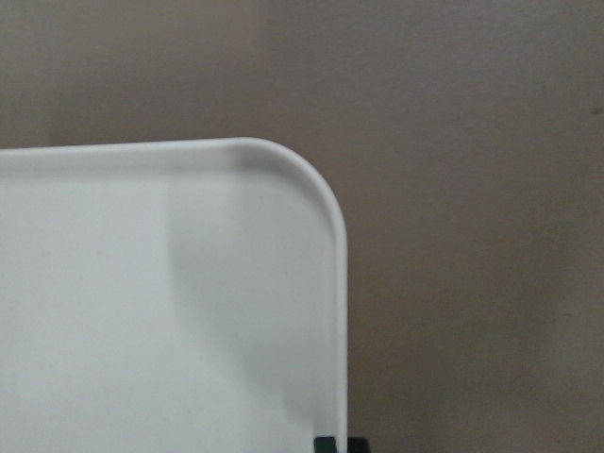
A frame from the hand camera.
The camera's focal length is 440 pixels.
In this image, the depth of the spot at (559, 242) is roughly 8.0 in.
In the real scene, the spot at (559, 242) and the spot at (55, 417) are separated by 9.8 in, point to point.
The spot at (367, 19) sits 8.7 in from the camera.
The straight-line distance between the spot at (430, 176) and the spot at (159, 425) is 6.8 in.
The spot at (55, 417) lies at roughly 7.9 in from the camera.
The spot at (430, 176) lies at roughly 8.6 in from the camera.
